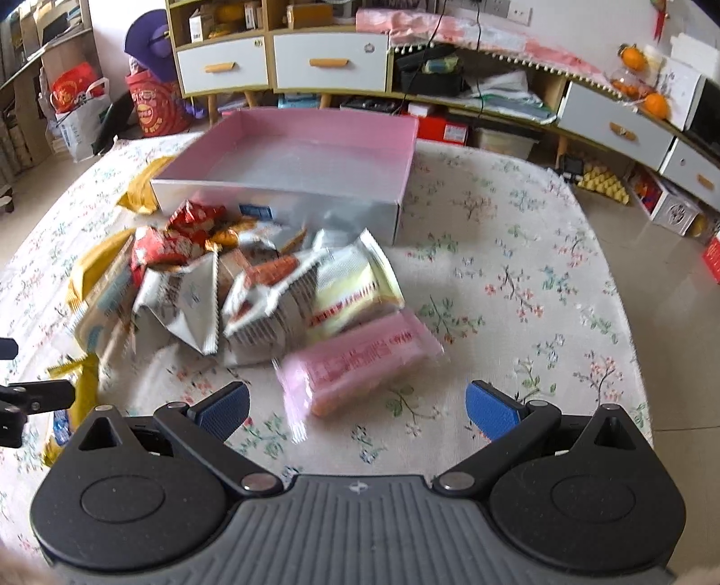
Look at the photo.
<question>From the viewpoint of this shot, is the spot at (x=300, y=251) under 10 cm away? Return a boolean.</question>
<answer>false</answer>
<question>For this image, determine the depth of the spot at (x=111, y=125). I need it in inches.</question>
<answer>41.3 in.</answer>
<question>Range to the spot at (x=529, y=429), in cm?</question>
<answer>It's roughly 7.3 cm from the lens.</answer>
